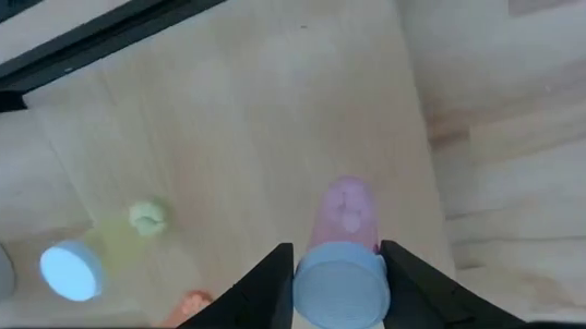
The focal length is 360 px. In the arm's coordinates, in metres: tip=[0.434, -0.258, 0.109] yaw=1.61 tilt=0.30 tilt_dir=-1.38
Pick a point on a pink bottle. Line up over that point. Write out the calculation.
Pink bottle: pixel (347, 218)
Going straight down, the gripper lands at: (333, 256)
Gap right in the picture: about 0.001 m
Gap up in the picture: about 0.007 m
Picture right, in the arm's axes = (cos(yaw), sin(yaw)) = (cos(1.61), sin(1.61)) = (-0.039, 0.999)
Picture up, in the arm's axes = (-sin(yaw), cos(yaw)) = (-0.999, -0.039)
Move = gap right * picture right + gap up * picture up = 0.001 * (-0.039, 0.999) + 0.007 * (-0.999, -0.039) = (-0.007, 0.001) m
New position = tip + move = (0.434, -0.258) + (-0.007, 0.001) = (0.427, -0.257) m
Distance to move = sqrt((-0.007)^2 + 0.001^2) = 0.007 m
Lined up before the move (within 0.02 m)? 0.007 < 0.02, so yes
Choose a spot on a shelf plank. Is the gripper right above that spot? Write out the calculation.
Shelf plank: pixel (271, 130)
Going straight down, the gripper lands at: (333, 256)
Gap right in the picture: about -0.041 m
Gap up in the picture: about 0.025 m
Picture right, in the arm's axes = (cos(yaw), sin(yaw)) = (cos(1.61), sin(1.61)) = (-0.039, 0.999)
Picture up, in the arm's axes = (-sin(yaw), cos(yaw)) = (-0.999, -0.039)
Move = gap right * picture right + gap up * picture up = -0.041 * (-0.039, 0.999) + 0.025 * (-0.999, -0.039) = (-0.023, -0.042) m
New position = tip + move = (0.434, -0.258) + (-0.023, -0.042) = (0.411, -0.300) m
Distance to move = sqrt((-0.023)^2 + (-0.042)^2) = 0.048 m
Lined up (within 0.02 m)? 0.048 >= 0.02, so no
